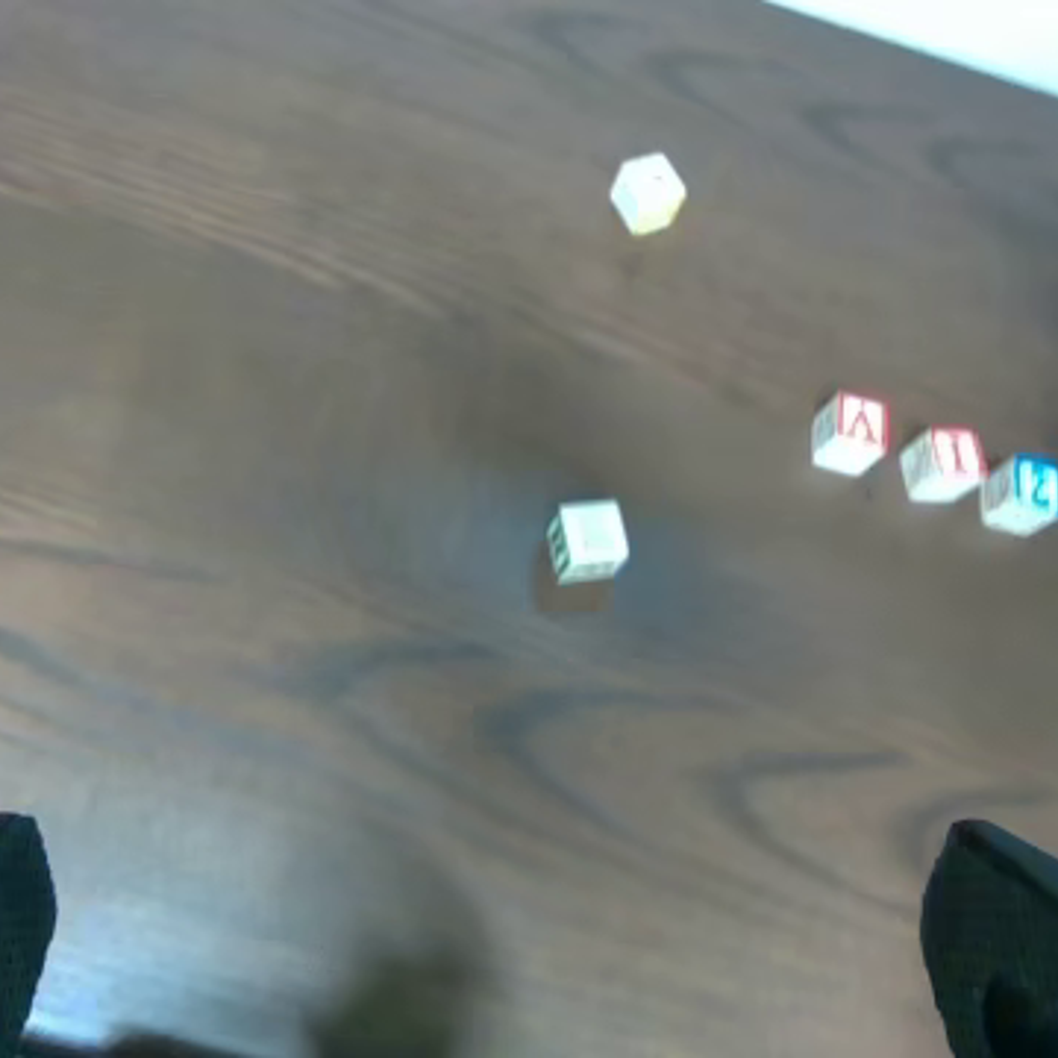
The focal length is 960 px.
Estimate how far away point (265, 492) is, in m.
0.477
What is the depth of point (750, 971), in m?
0.430
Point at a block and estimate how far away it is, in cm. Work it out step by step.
Position in the image: (856, 421)
Edge pixels: (849, 392), (849, 474)
Apparent size = 474 - 392 = 82 px
Physical size ≈ 4.6 cm
Depth = focal length · physical size / apparent size = 960 · 4.6 / 82 = 53.9 cm
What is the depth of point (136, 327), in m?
0.499
